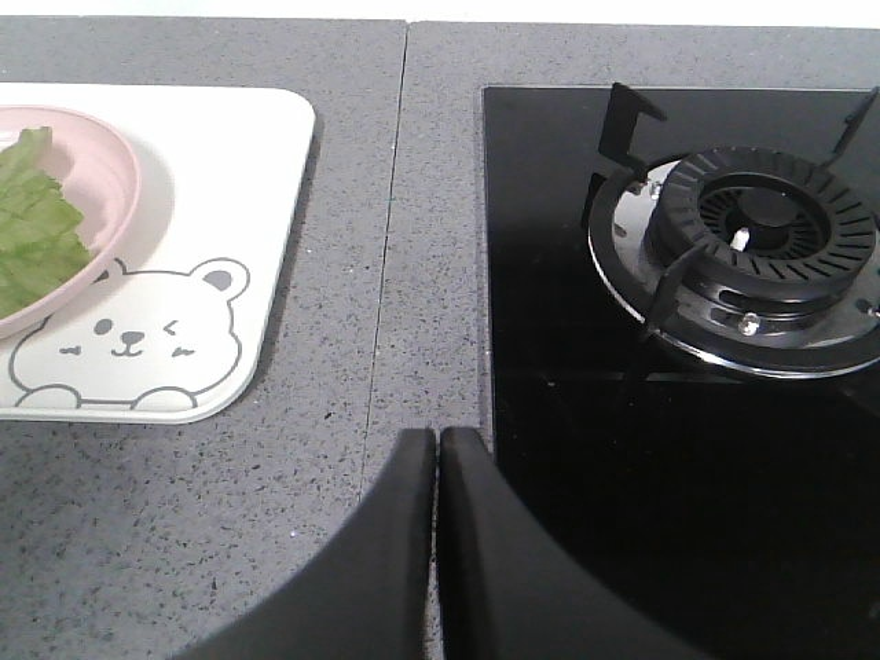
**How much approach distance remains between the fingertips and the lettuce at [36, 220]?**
approx. 10.8 in

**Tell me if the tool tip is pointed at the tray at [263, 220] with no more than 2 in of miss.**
no

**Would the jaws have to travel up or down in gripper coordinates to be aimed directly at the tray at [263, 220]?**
down

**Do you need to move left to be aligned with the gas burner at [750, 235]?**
no

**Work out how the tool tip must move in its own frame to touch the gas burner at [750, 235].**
right: 6.5 in, then down: 0.9 in, then forward: 9.7 in

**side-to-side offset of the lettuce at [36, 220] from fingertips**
left: 8.7 in

